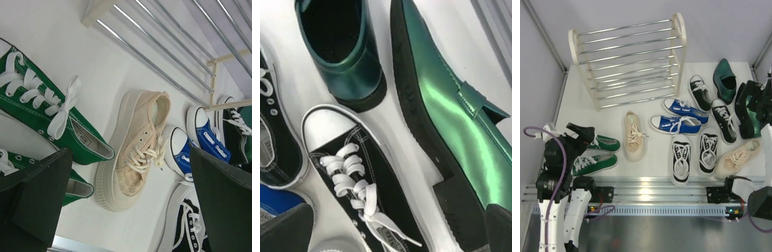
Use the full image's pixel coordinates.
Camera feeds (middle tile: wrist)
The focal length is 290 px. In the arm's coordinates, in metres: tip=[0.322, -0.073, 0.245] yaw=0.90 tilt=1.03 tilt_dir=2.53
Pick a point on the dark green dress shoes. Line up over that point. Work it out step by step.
Dark green dress shoes: pixel (465, 130)
Where the gripper would land: (416, 211)
Gap right in the image ≈ 0.053 m
Gap up in the image ≈ 0.081 m
Image right, in the arm's axes = (cos(yaw), sin(yaw)) = (cos(0.90), sin(0.90)) = (0.622, 0.783)
Image up, in the arm's axes = (-sin(yaw), cos(yaw)) = (-0.783, 0.622)
Move = gap right × image right + gap up × image up = 0.053 × (0.622, 0.783) + 0.081 × (-0.783, 0.622) = (-0.030, 0.092) m
New position = tip + move = (0.322, -0.073) + (-0.030, 0.092) = (0.292, 0.019) m
Distance to move = √((-0.030)² + 0.092²) = 0.097 m
Lined up before the move (within 0.02 m)? 0.097 ≥ 0.02, so no
